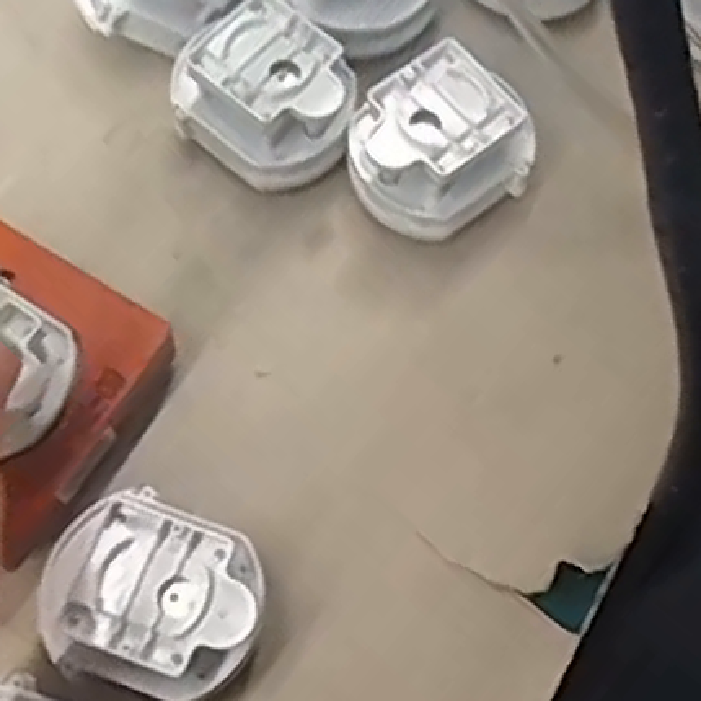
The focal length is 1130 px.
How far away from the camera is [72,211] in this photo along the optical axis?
0.45 metres

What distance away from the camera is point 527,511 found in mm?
403

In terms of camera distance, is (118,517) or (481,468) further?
(481,468)

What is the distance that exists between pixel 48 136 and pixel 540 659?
10.94 inches

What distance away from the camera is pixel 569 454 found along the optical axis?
40.8 cm

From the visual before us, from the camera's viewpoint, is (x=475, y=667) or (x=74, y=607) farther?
(x=475, y=667)

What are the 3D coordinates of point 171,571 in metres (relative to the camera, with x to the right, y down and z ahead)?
(-0.055, 0.068, 0.352)

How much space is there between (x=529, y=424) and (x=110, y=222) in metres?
0.18

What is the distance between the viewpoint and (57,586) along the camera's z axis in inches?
14.08

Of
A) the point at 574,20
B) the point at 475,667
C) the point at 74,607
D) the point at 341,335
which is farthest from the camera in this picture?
the point at 574,20

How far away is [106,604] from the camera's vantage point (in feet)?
1.14

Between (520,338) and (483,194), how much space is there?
0.187ft

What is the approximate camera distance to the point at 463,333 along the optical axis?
17.06 inches

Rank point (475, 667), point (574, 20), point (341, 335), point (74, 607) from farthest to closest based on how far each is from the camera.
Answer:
point (574, 20) → point (341, 335) → point (475, 667) → point (74, 607)

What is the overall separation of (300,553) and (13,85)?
0.23 metres

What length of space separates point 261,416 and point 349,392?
0.111 ft

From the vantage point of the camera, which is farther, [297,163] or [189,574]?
[297,163]

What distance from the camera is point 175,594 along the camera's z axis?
1.151ft

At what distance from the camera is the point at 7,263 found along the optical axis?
1.333 feet

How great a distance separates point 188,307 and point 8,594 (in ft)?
0.40

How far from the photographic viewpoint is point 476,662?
38.9 centimetres

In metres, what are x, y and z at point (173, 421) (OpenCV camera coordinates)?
(-0.065, 0.026, 0.419)

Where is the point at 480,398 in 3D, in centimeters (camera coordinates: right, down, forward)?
(4.8, 1.8, 42.3)
